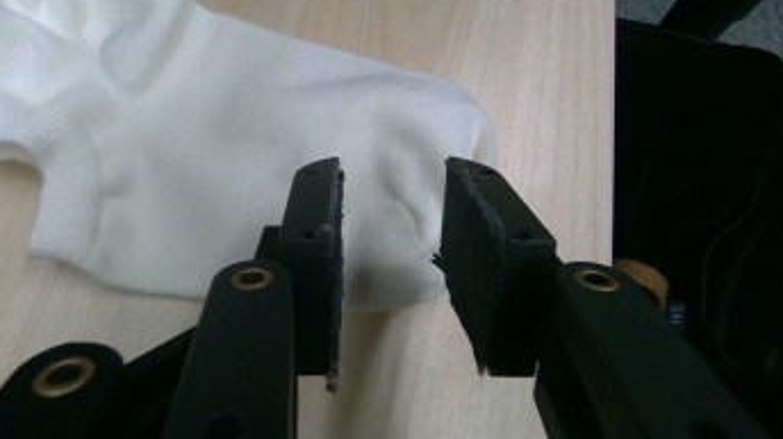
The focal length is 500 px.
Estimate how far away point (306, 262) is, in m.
0.074
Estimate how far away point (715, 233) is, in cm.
23.5
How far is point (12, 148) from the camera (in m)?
0.122
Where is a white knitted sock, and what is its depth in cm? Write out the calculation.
Location: (167, 108)
Endpoints: (137, 290), (243, 24)
Size in the image = √((243 − 137)² + (290 − 24)²) = 286 px
True size ≈ 8.4 cm
Distance from the camera = focal length × true size ÷ size in the image = 500 × 8.4 ÷ 286 = 14.7 cm
